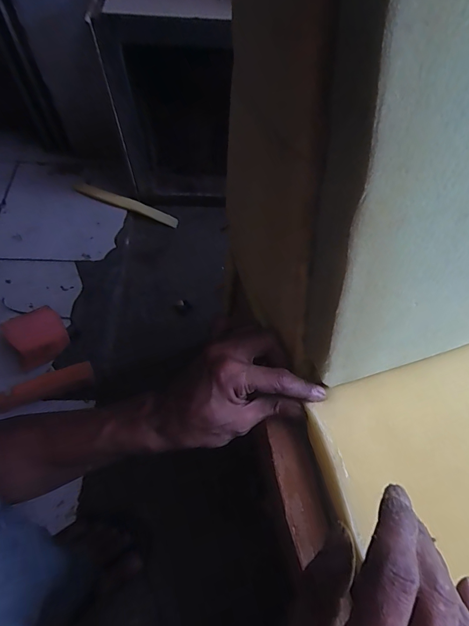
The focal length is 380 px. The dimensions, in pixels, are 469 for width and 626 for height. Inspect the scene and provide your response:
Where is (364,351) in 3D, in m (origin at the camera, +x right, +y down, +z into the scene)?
(0.105, 0.031, 0.300)

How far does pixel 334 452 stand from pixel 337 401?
0.151ft

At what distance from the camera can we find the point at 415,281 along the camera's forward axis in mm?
258

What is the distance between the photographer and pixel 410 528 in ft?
0.582

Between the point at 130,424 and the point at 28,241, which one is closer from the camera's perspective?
the point at 130,424

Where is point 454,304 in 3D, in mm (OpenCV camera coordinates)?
(170, -7, 287)

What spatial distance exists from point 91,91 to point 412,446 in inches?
35.73

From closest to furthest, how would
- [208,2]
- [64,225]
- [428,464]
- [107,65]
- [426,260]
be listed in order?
[426,260] < [428,464] < [208,2] < [107,65] < [64,225]

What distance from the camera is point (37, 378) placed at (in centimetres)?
66.7

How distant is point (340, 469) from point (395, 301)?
0.443ft

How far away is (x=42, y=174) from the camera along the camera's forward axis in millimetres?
916

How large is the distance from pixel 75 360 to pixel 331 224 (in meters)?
0.600

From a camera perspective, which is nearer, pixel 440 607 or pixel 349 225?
pixel 440 607

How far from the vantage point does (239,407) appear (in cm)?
31.6

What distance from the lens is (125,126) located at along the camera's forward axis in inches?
31.47

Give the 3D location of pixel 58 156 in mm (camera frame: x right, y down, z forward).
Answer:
(-430, -383, 937)

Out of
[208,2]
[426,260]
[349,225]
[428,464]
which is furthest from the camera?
[208,2]

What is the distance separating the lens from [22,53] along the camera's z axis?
807 millimetres

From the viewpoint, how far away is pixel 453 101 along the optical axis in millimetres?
175

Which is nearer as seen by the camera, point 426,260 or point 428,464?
point 426,260

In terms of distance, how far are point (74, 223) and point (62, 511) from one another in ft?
1.885

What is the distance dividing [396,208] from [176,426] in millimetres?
227

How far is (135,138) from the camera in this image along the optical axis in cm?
83.3
